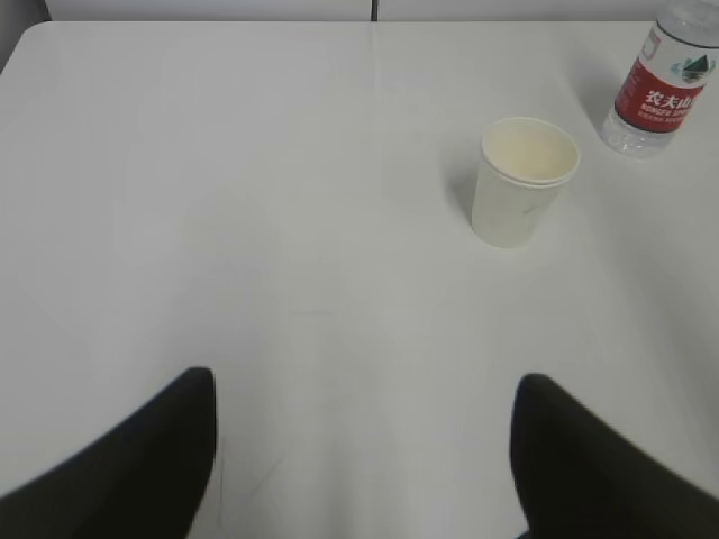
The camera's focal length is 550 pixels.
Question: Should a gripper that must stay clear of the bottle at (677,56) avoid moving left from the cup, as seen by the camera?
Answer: no

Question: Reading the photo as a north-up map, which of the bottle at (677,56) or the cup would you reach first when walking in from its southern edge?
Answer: the cup

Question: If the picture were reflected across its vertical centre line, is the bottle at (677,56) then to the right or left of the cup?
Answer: left

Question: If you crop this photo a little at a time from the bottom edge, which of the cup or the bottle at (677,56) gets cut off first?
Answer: the cup

